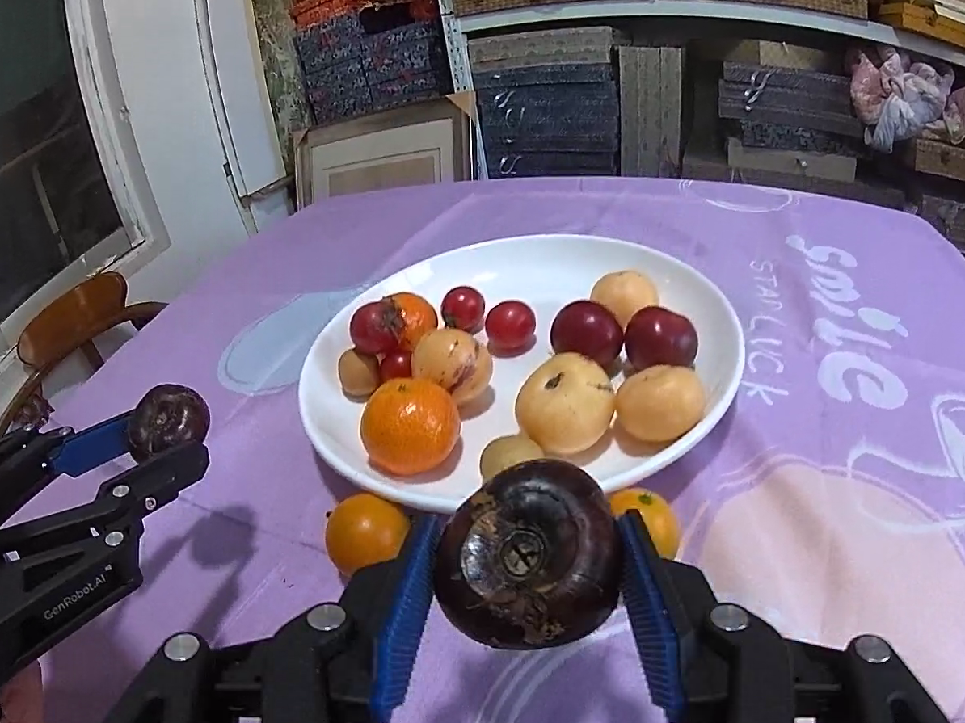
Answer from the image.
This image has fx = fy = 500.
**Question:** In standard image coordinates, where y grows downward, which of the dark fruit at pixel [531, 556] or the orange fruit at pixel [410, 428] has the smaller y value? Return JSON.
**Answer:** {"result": "the orange fruit"}

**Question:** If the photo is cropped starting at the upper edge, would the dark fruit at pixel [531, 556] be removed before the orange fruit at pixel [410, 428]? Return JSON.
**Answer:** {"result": "no"}

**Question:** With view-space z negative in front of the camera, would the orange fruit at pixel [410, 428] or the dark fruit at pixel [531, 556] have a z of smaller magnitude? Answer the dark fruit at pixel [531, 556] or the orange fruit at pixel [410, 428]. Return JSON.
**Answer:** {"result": "the dark fruit"}

